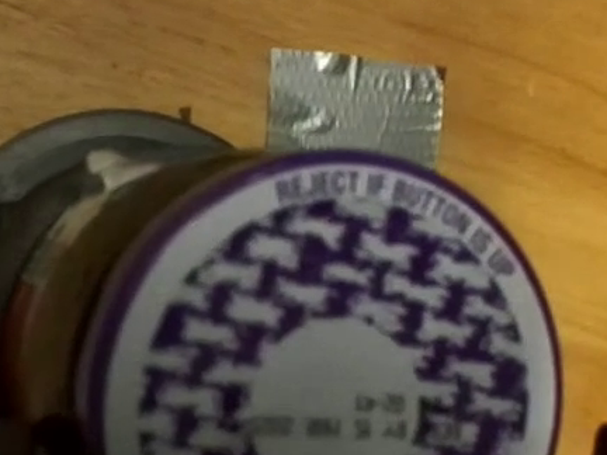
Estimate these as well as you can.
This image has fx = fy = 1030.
What's the 3D distance pixel (361, 226) to pixel (138, 454)? Answer: 43 mm.
Work out how far pixel (361, 226) is from the camera's viewpoint. Answer: 143 mm.
What depth does the camera see pixel (138, 454) at? Answer: 133 mm.
Which is closer to the camera if you compare pixel (148, 386) and pixel (340, 63)? Answer: Pixel (148, 386).
What's the depth of pixel (85, 181) in this frame? Answer: 238 mm.
Checking: how far is pixel (113, 421) from my camera right now? Answer: 132 mm.
